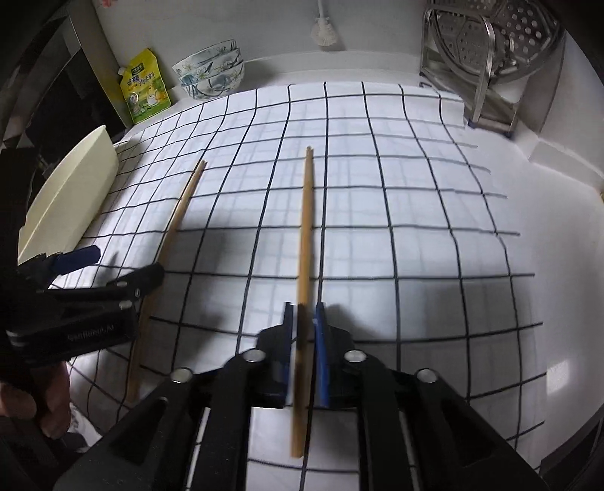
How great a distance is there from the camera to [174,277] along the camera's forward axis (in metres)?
0.16

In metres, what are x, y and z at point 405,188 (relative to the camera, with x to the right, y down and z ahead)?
(0.082, -0.055, 0.167)

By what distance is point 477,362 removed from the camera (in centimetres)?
10.0

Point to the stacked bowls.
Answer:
(211, 70)

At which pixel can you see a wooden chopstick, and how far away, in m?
[306,234], 0.157 m

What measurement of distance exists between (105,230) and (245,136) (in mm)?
207

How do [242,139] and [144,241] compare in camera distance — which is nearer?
[144,241]

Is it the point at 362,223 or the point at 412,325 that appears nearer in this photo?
the point at 412,325

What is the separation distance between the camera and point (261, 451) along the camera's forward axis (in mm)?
95

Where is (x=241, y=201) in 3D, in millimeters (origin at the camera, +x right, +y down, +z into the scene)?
(-51, -47, 184)

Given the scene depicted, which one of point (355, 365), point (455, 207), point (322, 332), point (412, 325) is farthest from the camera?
point (455, 207)

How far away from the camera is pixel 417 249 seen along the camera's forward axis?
0.14 meters

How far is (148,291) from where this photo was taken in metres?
0.13

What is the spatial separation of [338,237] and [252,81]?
40.1 centimetres

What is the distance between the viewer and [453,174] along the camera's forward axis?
0.548ft

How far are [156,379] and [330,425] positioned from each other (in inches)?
4.69

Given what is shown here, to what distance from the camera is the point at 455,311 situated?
11.8cm

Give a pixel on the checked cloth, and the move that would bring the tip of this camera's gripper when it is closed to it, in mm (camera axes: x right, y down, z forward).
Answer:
(378, 212), offset (53, -69, 31)

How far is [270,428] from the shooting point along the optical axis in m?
0.10

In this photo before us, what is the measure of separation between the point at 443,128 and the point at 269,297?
10.23 inches
